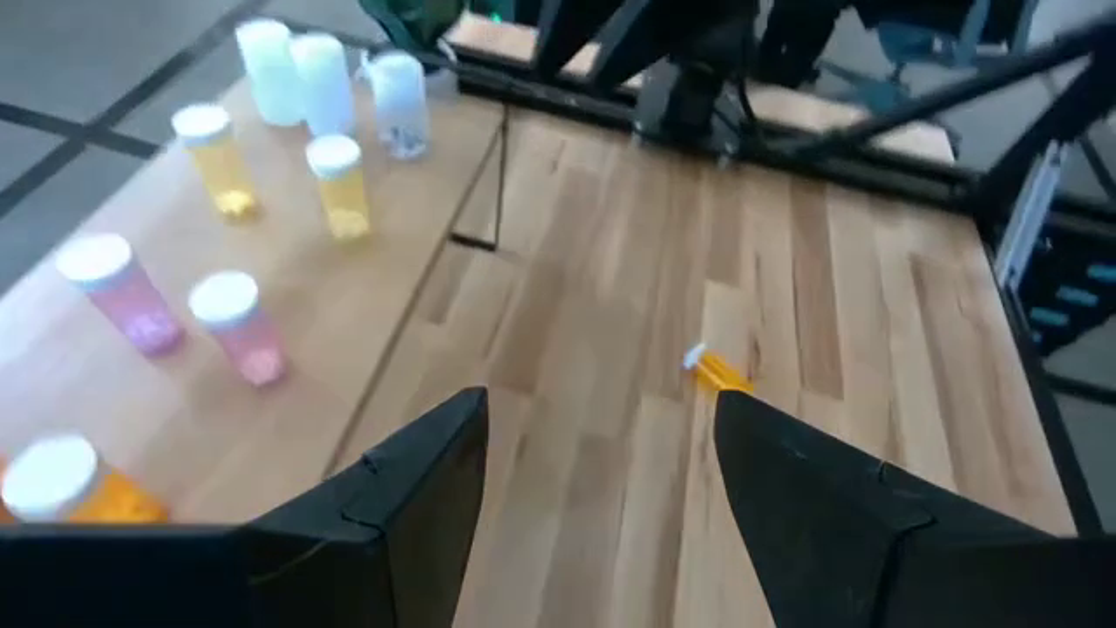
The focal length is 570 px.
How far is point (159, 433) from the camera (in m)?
0.255
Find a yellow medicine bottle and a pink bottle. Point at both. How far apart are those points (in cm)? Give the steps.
Yellow medicine bottle: pixel (203, 122), depth ≈ 29.7 cm
Pink bottle: pixel (95, 260), depth ≈ 23.6 cm
Gap across the image ≈ 8.0 cm
Depth gap = 29.7 - 23.6 = 6.1 cm
Total distance = √(gap across the image² + depth gap²) = √(8.0² + 6.1²) = 10.1 cm
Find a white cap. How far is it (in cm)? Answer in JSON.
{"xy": [227, 293], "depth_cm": 23.4}
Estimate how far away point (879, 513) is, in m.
0.062
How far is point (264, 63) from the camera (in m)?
0.356
